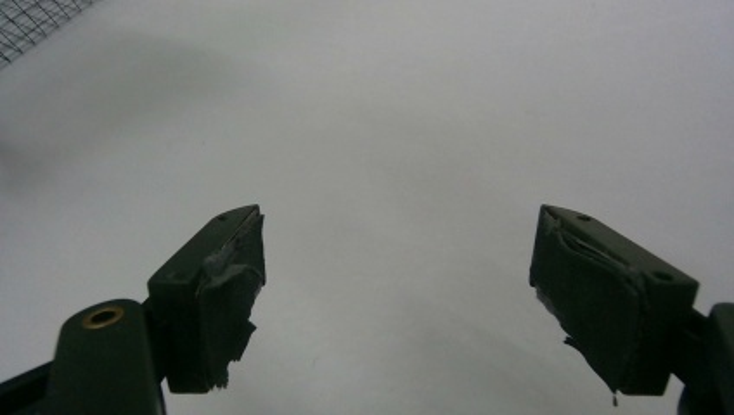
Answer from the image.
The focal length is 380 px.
- Range to pixel <47, 191>? Tell me briefly.
- Pixel <47, 191> is at a depth of 9.4 inches.
- Pixel <392, 116> from pixel <99, 239>, distance? Tell me briefly.
- Pixel <392, 116> and pixel <99, 239> sit about 7.1 inches from each other.
- Looking at this photo, would you say pixel <212, 346> is nearer to the camera than pixel <518, 253>?
- yes
- In three-dimensional space, how far apart are pixel <518, 253> and pixel <212, 346>? Tell me briefly.
- The vector from pixel <518, 253> to pixel <212, 346> has a length of 5.3 inches.
